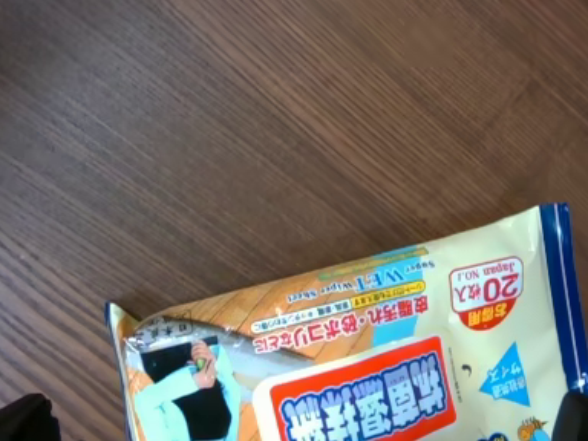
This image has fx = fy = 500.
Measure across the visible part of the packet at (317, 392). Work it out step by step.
Physical size ≈ 22.5 cm
Endpoints: (129, 435), (583, 332)
Size in pixels = √((583 - 129)² + (435 - 332)²) = 466 px
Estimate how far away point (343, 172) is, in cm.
24.3
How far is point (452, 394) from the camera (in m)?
0.233
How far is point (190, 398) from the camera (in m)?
0.207
